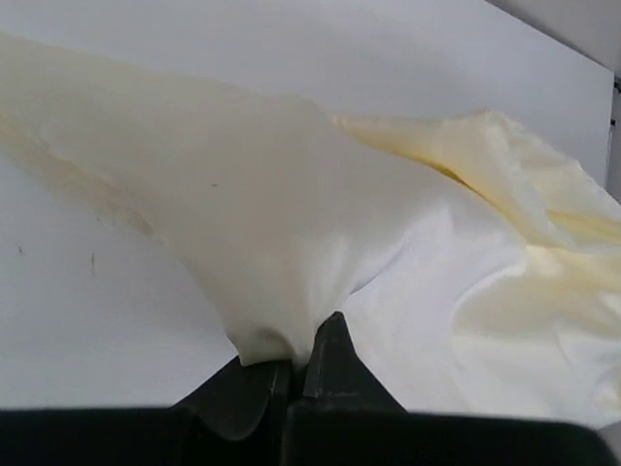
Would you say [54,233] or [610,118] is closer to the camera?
[54,233]

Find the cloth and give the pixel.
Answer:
[300, 201]

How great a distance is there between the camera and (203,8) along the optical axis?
15.95 inches

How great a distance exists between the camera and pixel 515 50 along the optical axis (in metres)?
0.637

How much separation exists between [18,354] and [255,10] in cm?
30.7

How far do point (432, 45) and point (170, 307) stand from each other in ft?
1.224

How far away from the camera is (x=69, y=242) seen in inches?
14.06

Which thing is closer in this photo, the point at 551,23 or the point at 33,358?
the point at 33,358

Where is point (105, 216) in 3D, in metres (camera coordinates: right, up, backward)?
(-0.141, 0.011, -0.369)

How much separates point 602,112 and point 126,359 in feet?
2.435

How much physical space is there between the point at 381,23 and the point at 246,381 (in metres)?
0.481

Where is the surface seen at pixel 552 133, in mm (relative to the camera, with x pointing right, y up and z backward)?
(321, 132, -698)

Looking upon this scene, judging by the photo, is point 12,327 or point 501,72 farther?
point 501,72

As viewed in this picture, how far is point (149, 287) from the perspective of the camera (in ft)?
1.275

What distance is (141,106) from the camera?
0.352m

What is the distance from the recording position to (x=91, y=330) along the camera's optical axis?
0.367 metres

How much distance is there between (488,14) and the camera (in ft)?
1.981

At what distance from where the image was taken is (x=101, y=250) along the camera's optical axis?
1.210 feet
